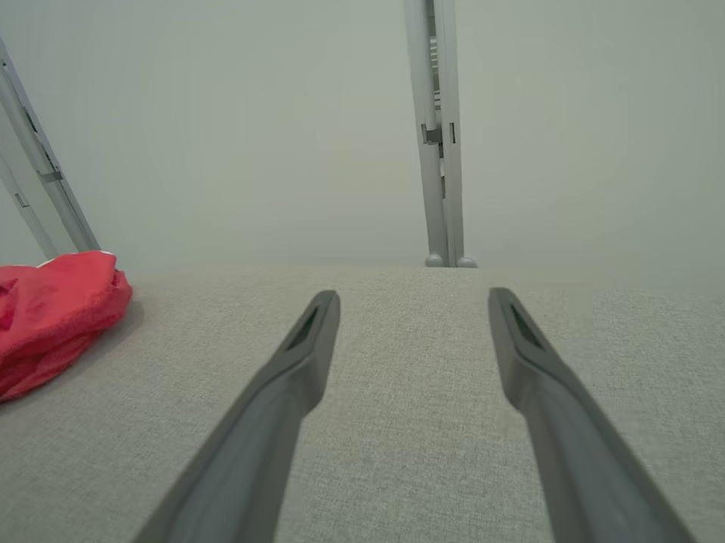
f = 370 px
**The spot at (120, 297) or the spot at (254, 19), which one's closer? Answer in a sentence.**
The spot at (120, 297) is nearer.

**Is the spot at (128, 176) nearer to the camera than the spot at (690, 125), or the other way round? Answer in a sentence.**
The spot at (690, 125) is closest.

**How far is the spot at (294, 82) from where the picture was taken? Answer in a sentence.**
The spot at (294, 82) sits about 73.0 centimeters away.

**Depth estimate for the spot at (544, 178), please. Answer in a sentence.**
I'd estimate 63.5 centimeters.

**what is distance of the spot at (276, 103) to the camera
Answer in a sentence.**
It's roughly 76.2 centimeters from the lens.

